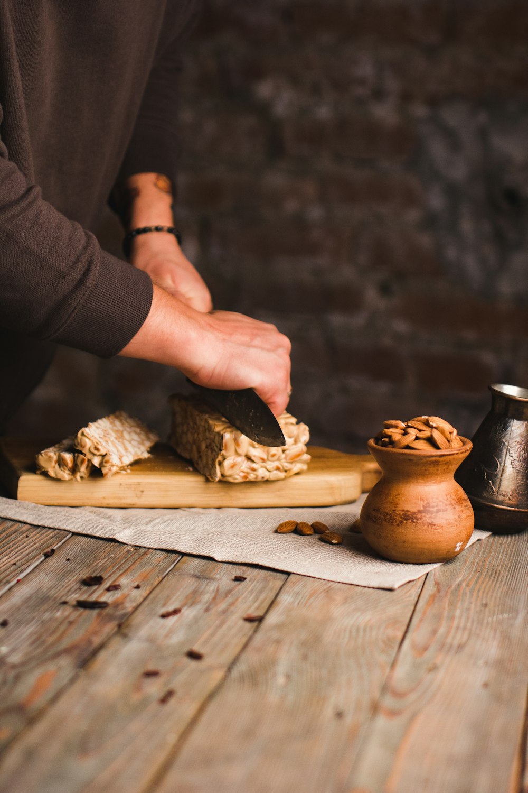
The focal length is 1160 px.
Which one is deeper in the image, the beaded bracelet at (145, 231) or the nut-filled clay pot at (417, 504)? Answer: the beaded bracelet
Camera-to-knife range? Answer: I'd say 110.3 cm.
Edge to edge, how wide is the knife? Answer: Best guess: 3.7 cm.
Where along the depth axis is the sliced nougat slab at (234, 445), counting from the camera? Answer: About 109.6 cm.
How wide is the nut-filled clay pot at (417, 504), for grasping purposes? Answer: 9.4 cm or so.
